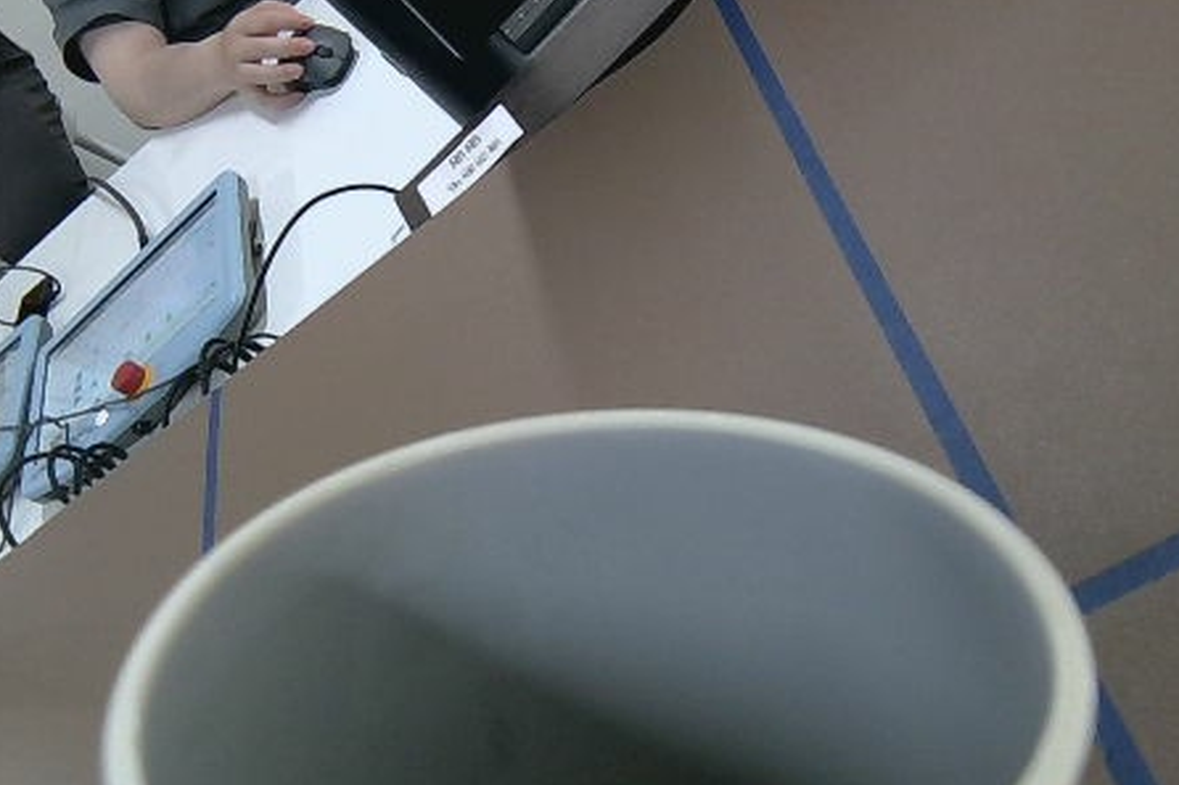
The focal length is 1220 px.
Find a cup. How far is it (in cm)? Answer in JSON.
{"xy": [527, 685], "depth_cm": 14.0}
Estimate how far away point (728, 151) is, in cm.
57.7
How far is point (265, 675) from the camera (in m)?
0.121
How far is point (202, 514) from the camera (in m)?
0.729
